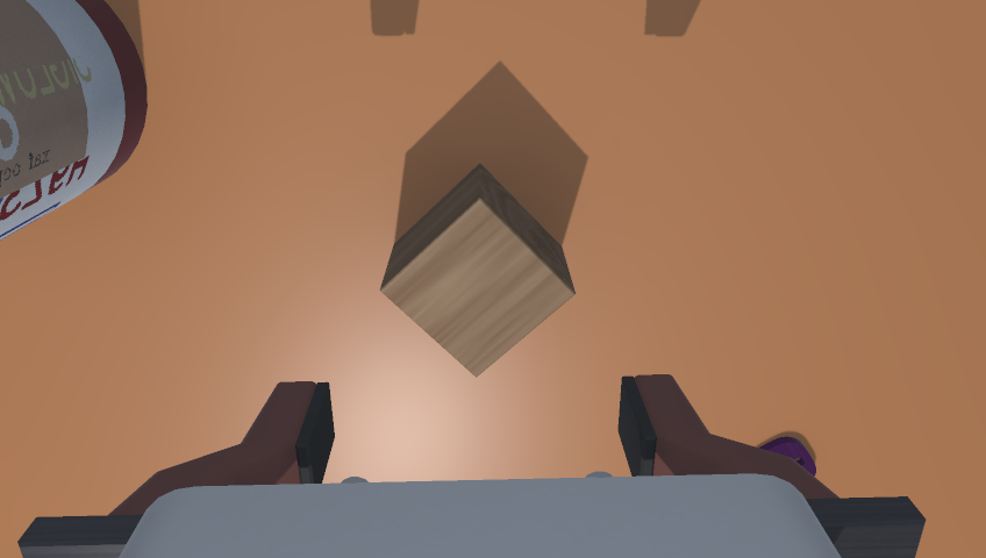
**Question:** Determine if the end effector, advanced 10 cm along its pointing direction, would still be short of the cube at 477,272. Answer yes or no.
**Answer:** No.

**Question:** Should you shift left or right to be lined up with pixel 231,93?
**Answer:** Left.

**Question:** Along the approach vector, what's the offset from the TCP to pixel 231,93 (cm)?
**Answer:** 9.1 cm.

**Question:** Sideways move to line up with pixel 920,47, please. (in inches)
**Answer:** Right 5.1 in.

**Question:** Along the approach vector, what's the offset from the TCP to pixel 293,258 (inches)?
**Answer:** 3.6 in.

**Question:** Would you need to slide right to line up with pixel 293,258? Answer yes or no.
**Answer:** No.

